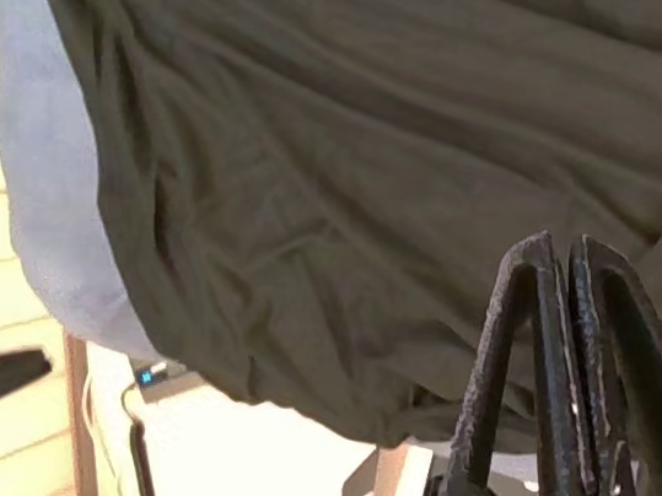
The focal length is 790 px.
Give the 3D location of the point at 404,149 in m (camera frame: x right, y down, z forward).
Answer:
(0.046, -0.060, 0.482)

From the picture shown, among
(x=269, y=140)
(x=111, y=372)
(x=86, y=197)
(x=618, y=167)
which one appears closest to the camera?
(x=618, y=167)

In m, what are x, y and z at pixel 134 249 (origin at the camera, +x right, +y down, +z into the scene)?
(-0.142, 0.002, 0.632)

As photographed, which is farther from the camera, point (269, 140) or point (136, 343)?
point (136, 343)

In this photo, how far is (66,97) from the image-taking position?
663mm

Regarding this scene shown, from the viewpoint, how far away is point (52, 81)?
0.671 metres

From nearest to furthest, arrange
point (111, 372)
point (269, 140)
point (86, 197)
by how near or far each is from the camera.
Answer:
point (269, 140), point (86, 197), point (111, 372)

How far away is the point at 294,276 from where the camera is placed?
55.8 cm

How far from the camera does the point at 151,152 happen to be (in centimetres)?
61.2

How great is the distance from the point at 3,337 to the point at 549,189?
1.362 m

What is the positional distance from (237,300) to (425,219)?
0.569 ft

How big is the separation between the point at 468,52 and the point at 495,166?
0.066 m

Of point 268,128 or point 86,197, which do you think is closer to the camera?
point 268,128

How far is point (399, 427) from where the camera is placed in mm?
533

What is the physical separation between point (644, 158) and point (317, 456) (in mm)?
1105

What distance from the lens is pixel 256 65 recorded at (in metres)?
0.531

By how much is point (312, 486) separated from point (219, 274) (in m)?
0.923

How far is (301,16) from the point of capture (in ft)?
1.664

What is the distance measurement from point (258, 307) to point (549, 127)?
10.20 inches

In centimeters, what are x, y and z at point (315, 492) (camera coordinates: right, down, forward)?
(-2.4, 43.5, 141.8)

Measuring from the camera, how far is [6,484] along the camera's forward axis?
1678mm

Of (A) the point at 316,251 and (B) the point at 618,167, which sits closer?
(B) the point at 618,167

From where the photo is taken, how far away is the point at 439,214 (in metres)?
0.476
